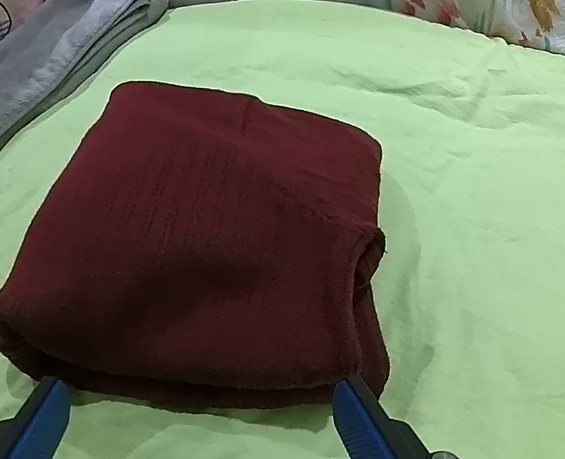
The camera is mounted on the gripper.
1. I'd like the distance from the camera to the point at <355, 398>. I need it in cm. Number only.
10.8
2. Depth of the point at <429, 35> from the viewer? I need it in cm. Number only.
47.1
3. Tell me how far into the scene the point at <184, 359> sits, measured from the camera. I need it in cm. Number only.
18.1
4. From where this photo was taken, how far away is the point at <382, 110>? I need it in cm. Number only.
39.3
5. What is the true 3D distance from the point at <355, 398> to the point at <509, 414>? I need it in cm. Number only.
13.5
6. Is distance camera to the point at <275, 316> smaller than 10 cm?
no
